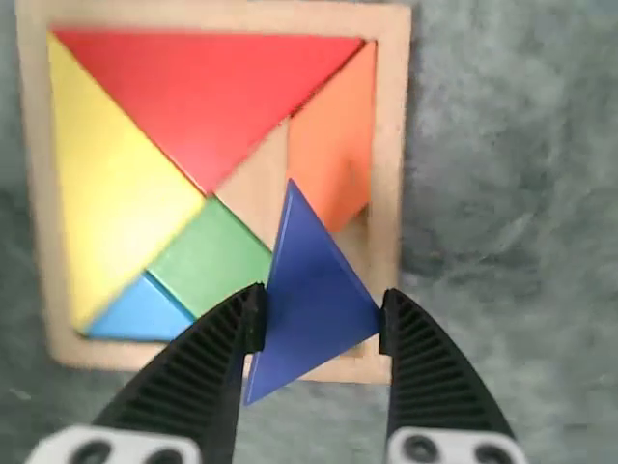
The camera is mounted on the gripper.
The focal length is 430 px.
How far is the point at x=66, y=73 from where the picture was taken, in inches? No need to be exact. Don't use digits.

five inches

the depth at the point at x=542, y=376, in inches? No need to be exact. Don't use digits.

six inches

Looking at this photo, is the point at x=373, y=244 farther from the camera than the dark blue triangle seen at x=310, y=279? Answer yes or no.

yes

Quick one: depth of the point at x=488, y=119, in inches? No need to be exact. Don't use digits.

five inches

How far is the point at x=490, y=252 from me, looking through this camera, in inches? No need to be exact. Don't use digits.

six inches

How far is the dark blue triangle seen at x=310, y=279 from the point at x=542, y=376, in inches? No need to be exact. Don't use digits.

four inches

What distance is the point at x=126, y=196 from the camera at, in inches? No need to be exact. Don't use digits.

six inches

